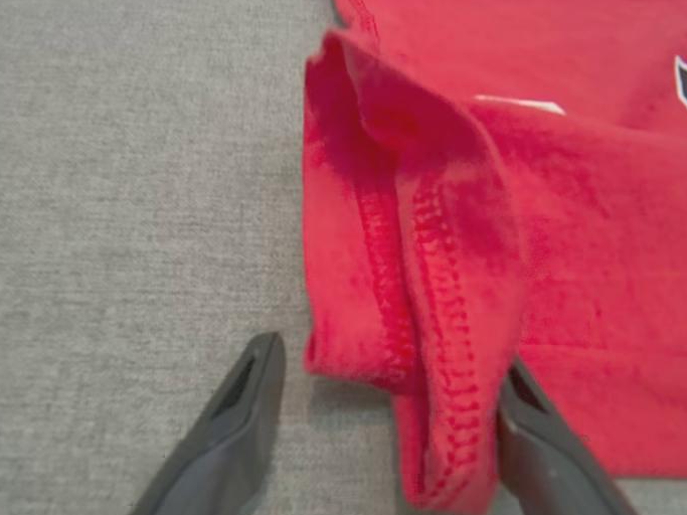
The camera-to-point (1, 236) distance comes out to 11.5cm.
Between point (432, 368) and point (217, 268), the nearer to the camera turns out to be point (432, 368).
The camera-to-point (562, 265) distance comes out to 11.1cm.
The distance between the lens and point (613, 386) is 9.6cm.
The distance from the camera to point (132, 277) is 11.0cm.
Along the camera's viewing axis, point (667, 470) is 8.9cm out.
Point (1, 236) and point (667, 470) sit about 15.1cm from each other.
